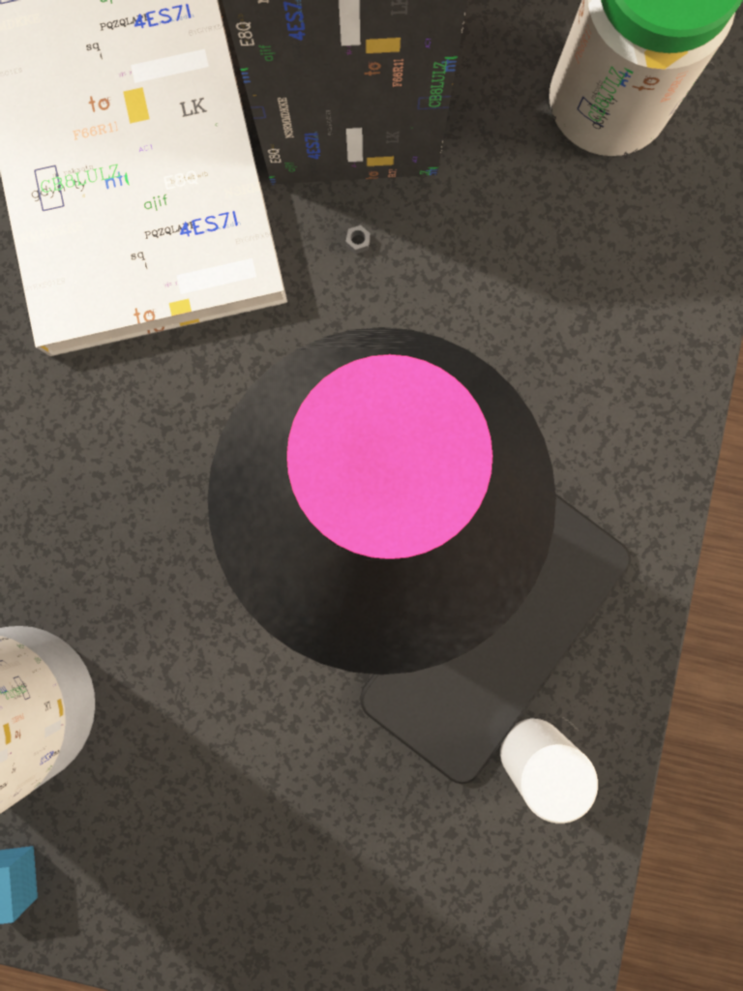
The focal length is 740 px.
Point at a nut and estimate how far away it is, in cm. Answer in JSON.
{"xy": [361, 232], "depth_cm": 42.8}
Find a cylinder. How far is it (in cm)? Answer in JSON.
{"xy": [549, 771], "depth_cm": 35.0}
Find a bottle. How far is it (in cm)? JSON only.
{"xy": [383, 496], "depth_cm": 10.7}
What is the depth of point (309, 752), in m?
0.408
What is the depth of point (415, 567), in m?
0.135
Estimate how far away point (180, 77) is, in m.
0.419
